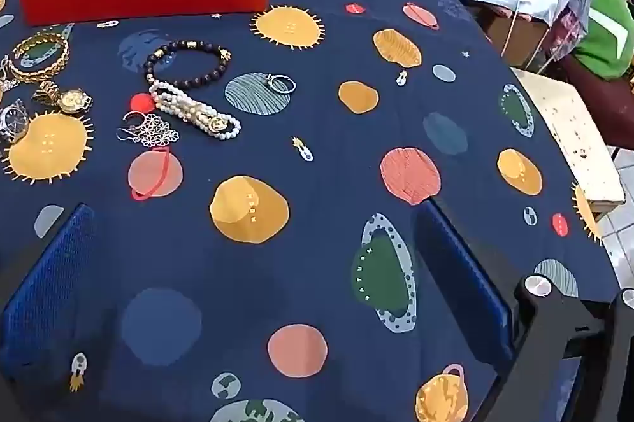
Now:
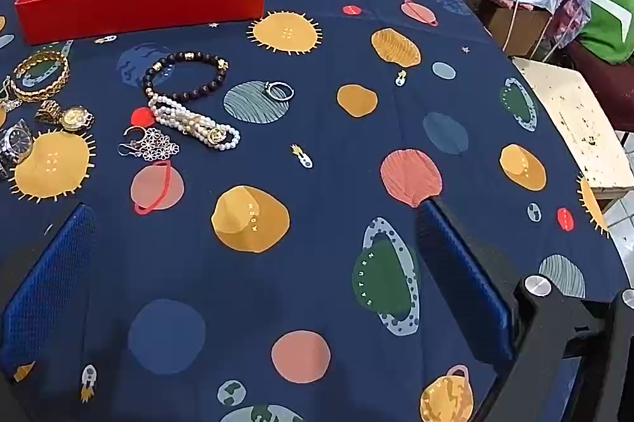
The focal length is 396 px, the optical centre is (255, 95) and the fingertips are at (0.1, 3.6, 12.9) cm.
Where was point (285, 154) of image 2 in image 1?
[286, 147]
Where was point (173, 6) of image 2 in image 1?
out of view
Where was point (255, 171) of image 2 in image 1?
[255, 162]
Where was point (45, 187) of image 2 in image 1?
[40, 169]
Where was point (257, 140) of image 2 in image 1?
[257, 131]
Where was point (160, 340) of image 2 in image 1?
[154, 330]
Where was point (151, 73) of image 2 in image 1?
[152, 59]
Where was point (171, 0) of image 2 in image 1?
out of view
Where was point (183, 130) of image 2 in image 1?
[183, 117]
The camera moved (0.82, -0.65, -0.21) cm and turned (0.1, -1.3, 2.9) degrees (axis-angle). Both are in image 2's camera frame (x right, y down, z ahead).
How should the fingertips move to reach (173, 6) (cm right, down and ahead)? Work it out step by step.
Match in image 1: out of view, so can't triangulate
Estimated depth ≈ 35.4 cm
Right of the camera ≈ -7.6 cm
Down from the camera ≈ -8.2 cm
From the fingertips = (right, down, depth) − fingertips = (-7.6, -8.2, 35.4) − (0.1, 3.6, 12.9) = (-7.7, -11.8, 22.5) cm
Between the fingers? no
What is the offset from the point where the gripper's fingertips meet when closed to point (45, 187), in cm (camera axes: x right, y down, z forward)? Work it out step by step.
Match in image 1: (40, 169)
Lens distortion: too large to triangulate
Estimated depth ≈ 23.5 cm
Right of the camera ≈ -14.2 cm
Down from the camera ≈ 6.2 cm
From the fingertips = (right, down, depth) − fingertips = (-14.2, 6.2, 23.5) − (0.1, 3.6, 12.9) = (-14.3, 2.6, 10.6) cm
Between the fingers? no
